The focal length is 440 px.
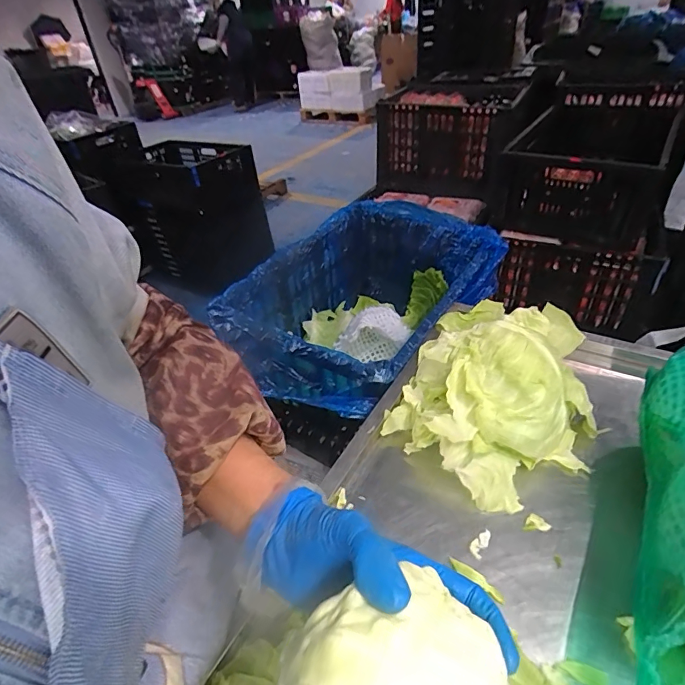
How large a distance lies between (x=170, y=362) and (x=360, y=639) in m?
0.220

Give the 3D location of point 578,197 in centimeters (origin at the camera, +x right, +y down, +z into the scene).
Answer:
(62.7, -38.4, 115.8)

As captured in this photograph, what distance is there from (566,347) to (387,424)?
0.247 metres

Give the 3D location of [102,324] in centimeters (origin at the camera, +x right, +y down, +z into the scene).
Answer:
(-12.4, -1.0, 22.6)

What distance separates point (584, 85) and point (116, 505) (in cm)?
186.7

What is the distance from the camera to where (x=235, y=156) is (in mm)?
2020

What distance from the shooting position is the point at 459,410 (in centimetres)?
47.5

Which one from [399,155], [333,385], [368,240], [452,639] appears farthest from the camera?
[399,155]

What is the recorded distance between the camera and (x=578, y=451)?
0.494 meters

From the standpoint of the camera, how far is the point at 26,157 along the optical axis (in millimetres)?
190

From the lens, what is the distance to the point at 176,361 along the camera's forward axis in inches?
12.57

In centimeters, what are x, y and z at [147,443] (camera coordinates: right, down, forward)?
(-10.2, 5.3, 22.9)

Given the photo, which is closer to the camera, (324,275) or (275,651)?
(275,651)

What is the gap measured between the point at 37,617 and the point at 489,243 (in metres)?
0.832

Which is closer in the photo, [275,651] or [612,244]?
[275,651]

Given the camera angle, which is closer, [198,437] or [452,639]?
[452,639]

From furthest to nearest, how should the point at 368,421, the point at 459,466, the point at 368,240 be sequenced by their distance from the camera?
the point at 368,240, the point at 368,421, the point at 459,466

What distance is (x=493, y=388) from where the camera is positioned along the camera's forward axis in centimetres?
46.4

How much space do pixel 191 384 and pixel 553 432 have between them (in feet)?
1.186

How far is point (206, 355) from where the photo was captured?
34.0cm

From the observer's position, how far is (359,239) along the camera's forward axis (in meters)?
1.011

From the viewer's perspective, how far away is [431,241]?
92.2 cm

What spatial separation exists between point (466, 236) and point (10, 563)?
2.793 ft
